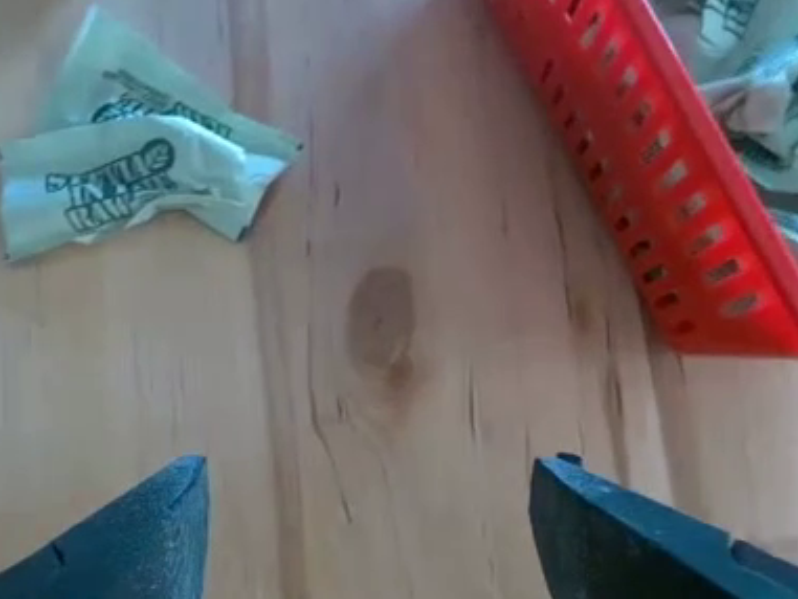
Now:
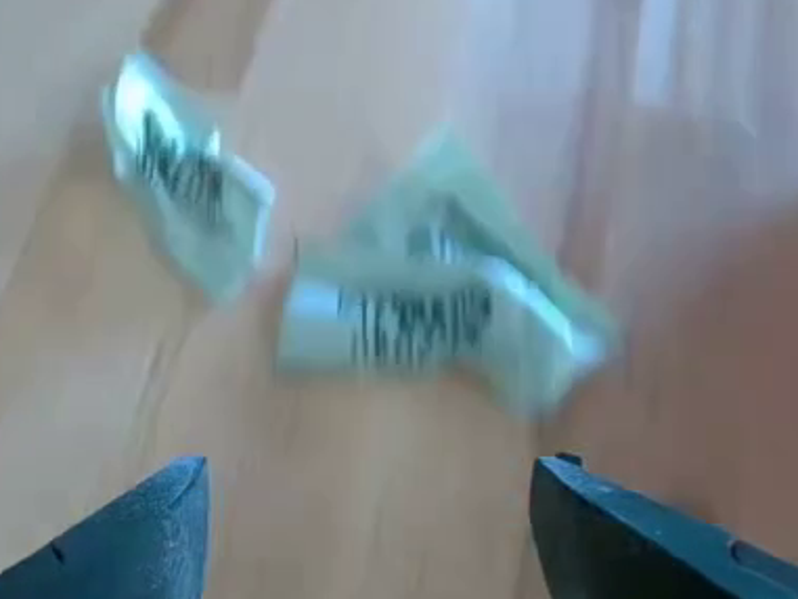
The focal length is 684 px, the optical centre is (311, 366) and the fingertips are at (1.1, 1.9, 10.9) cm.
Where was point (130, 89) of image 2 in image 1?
out of view
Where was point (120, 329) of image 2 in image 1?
out of view
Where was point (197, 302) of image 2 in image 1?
out of view
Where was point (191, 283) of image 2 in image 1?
out of view
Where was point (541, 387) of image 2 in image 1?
[240, 211]
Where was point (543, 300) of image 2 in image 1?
[222, 140]
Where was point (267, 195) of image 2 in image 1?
out of view
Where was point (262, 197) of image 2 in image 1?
out of view
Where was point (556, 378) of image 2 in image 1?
[249, 199]
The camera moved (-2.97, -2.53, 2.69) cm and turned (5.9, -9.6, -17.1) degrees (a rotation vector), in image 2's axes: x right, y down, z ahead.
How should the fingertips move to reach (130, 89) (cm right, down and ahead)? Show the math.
Match in image 1: out of view, so can't triangulate
Estimated depth ≈ 16.5 cm
Right of the camera = (x - centre x) · depth / focal length = (130 - 311) · 16.5 / 684 = -4.4 cm
Down from the camera = (y - centre y) · depth / focal length = (89 - 366) · 16.5 / 684 = -6.7 cm
Offset = (right, down, depth) - fingertips = (-4.4, -6.7, 16.5) - (1.1, 1.9, 10.9) = (-5.5, -8.6, 5.6) cm
Between the fingers? no
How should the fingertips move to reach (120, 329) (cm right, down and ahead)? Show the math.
Match in image 1: out of view, so can't triangulate
Estimated depth ≈ 15.8 cm
Right of the camera = (x - centre x) · depth / focal length = (120 - 311) · 15.8 / 684 = -4.4 cm
Down from the camera = (y - centre y) · depth / focal length = (329 - 366) · 15.8 / 684 = -0.9 cm
Offset = (right, down, depth) - fingertips = (-4.4, -0.9, 15.8) - (1.1, 1.9, 10.9) = (-5.5, -2.8, 4.9) cm
Between the fingers? no
